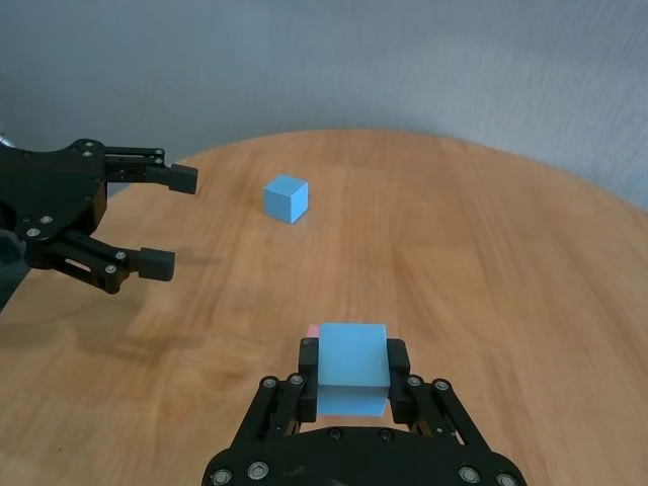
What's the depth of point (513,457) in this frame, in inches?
Approximately 8.6 in.
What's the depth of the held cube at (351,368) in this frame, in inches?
Approximately 6.3 in.
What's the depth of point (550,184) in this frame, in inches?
Approximately 17.9 in.
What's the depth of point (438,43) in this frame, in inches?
Approximately 19.4 in.
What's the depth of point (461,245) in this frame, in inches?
Approximately 14.2 in.
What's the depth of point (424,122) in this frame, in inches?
Approximately 21.8 in.
